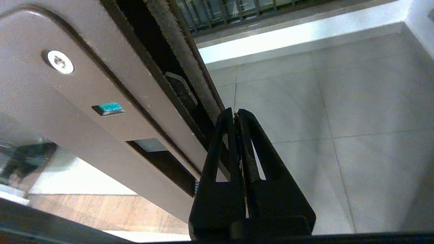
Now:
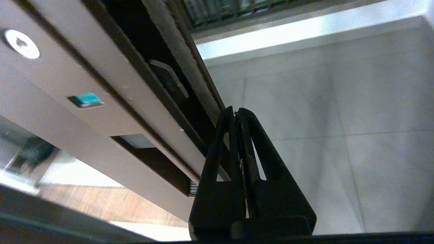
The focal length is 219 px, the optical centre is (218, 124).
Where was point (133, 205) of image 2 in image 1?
[127, 213]
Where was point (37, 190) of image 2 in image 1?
[26, 201]
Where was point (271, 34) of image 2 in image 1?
[260, 40]
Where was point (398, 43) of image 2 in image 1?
[382, 48]
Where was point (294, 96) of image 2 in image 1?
[284, 100]
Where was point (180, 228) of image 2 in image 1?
[173, 234]
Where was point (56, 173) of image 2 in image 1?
[47, 182]
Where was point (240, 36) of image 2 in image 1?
[231, 42]
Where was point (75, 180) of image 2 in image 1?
[67, 189]
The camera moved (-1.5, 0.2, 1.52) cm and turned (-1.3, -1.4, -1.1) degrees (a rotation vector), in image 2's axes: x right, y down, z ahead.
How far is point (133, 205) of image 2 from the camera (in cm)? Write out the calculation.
In image 1: (127, 213)
Lens distortion: small
Corrected for the turn = (127, 213) rotated by (1.3, 1.4, 1.1) degrees = (132, 205)
Disparity in x = 132 − 133 = -1 px, too small to triangulate
Depth ≈ 134.3 cm
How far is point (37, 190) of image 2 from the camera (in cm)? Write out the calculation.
In image 1: (26, 201)
Lens distortion: small
Corrected for the turn = (26, 201) rotated by (1.3, 1.4, 1.1) degrees = (35, 190)
Disparity in x = 35 − 37 = -2 px, too small to triangulate
Depth ≈ 168.1 cm
